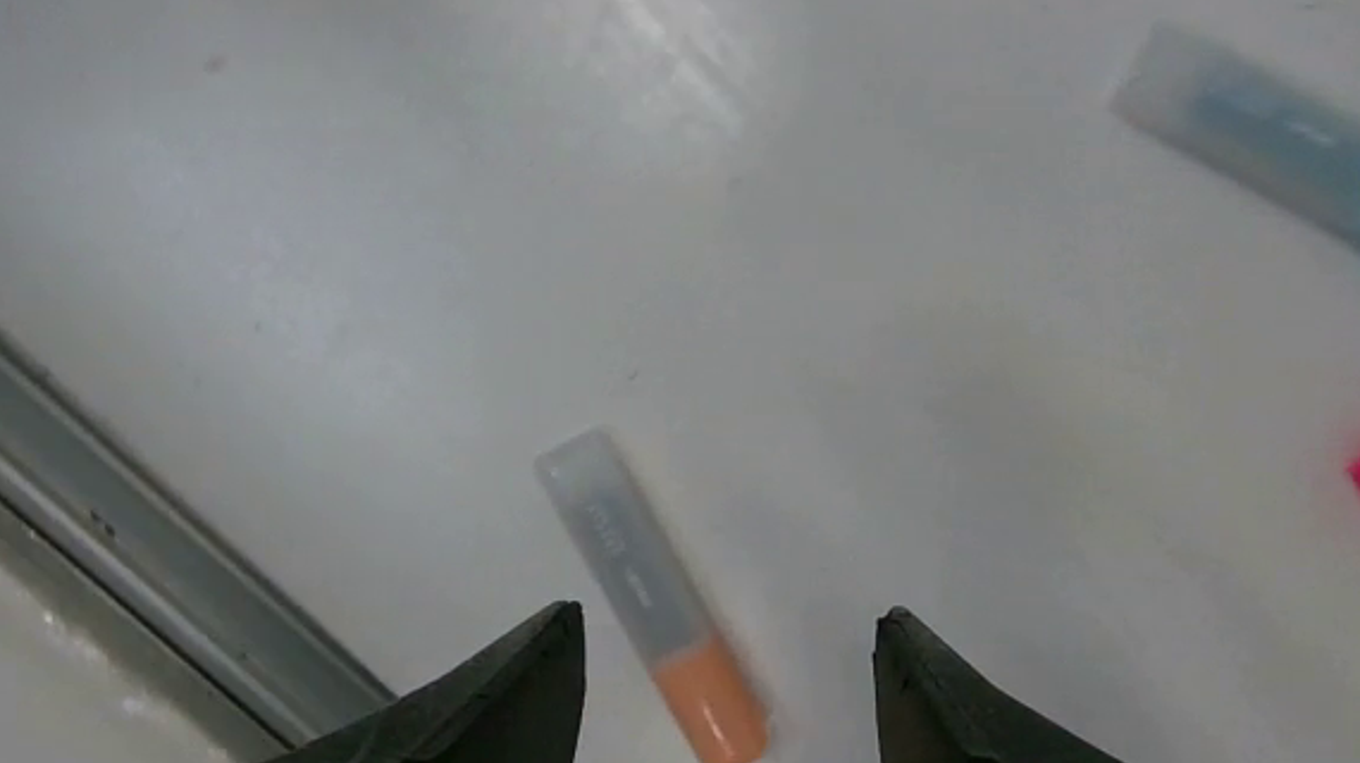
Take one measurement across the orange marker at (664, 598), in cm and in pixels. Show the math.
True span ≈ 2.5 cm
Opposite edges: (623, 622), (691, 583)
Apparent span = √((691 − 623)² + (622 − 583)²) = 78 px
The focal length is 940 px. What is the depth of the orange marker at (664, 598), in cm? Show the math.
Depth = focal length × true span / apparent span = 940 × 2.5 / 78 = 30.1 cm
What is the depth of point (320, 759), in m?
0.09
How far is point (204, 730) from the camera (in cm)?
32.0
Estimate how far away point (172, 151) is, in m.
0.27
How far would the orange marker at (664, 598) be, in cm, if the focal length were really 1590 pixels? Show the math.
Depth = focal length × true span / apparent span = 1590 × 2.5 / 78 = 51.0 cm
